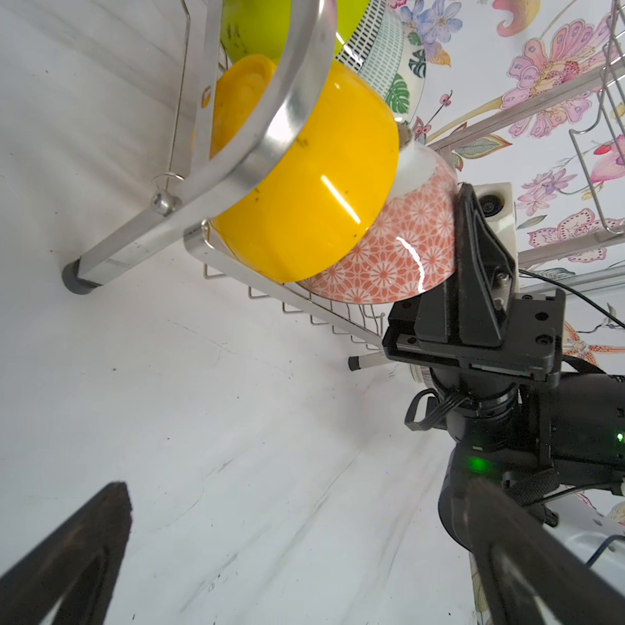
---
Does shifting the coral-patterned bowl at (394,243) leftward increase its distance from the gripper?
no

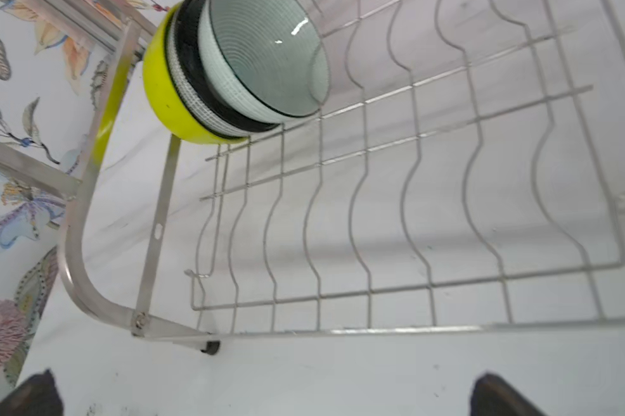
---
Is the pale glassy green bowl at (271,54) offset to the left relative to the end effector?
no

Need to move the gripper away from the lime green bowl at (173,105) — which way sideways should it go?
right

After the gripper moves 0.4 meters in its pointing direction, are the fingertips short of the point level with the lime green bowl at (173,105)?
no

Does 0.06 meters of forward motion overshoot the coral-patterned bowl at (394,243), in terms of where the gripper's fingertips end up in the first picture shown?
no

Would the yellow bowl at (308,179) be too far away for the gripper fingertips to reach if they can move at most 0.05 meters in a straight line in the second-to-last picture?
yes

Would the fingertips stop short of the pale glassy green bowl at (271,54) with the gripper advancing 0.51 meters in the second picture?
no

